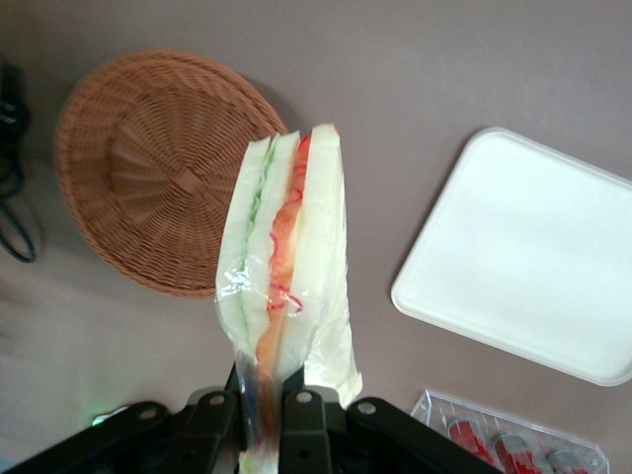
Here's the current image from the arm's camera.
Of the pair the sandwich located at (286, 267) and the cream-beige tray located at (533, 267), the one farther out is the cream-beige tray.
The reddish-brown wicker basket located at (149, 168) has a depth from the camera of 479 millimeters.
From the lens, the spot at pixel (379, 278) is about 534 millimeters away.
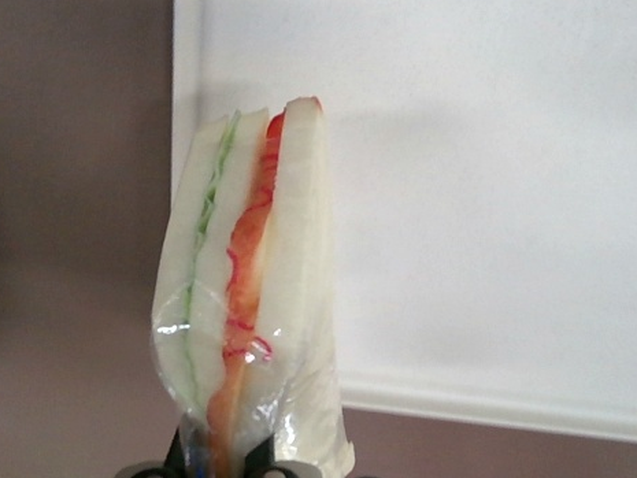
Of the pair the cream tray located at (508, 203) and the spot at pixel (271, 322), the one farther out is the cream tray located at (508, 203).
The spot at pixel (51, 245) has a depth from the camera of 303 millimeters.
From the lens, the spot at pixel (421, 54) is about 253 millimeters away.
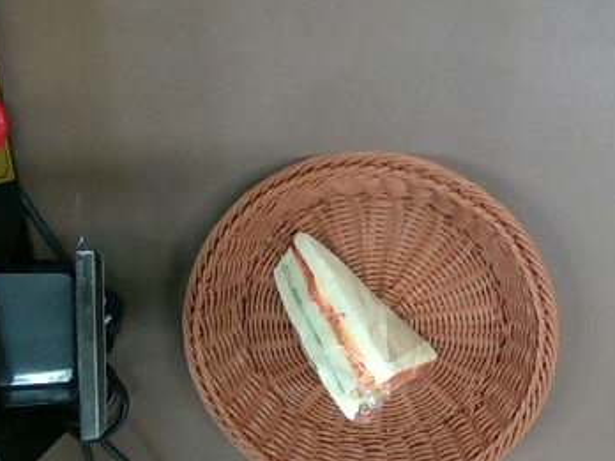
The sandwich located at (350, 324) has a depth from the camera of 484 millimeters.
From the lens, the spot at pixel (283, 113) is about 559 millimeters away.
